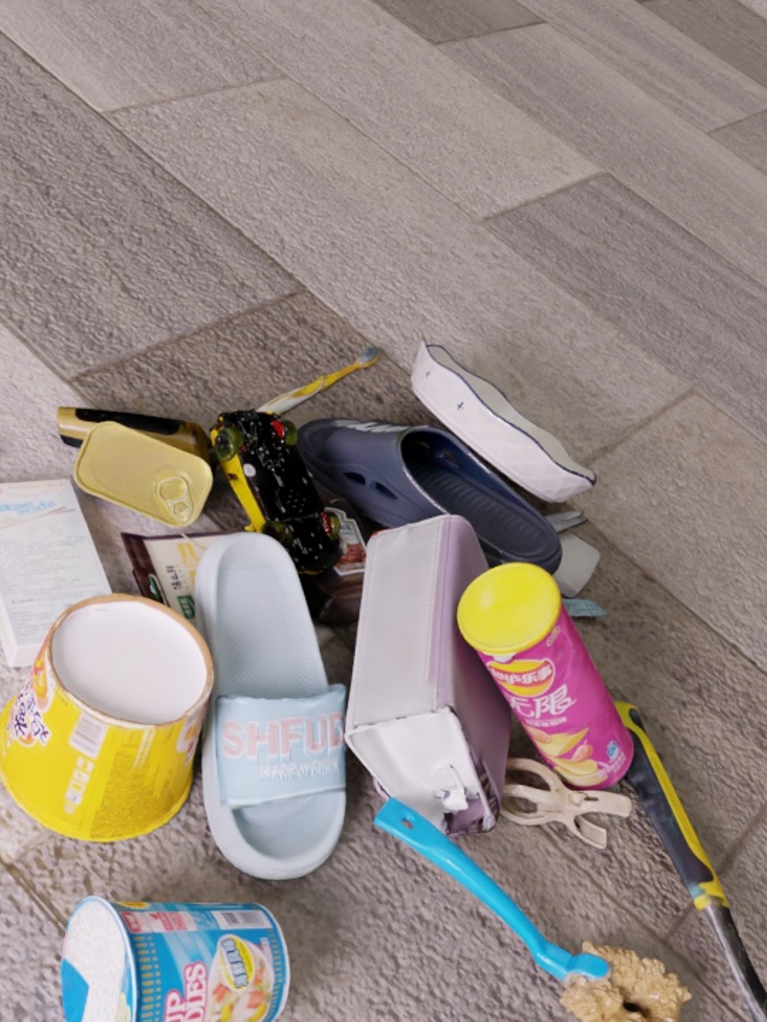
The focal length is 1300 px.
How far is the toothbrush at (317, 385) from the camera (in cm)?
124.8
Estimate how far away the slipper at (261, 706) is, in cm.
89.4
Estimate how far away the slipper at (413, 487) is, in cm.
112.8
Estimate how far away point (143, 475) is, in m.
0.992
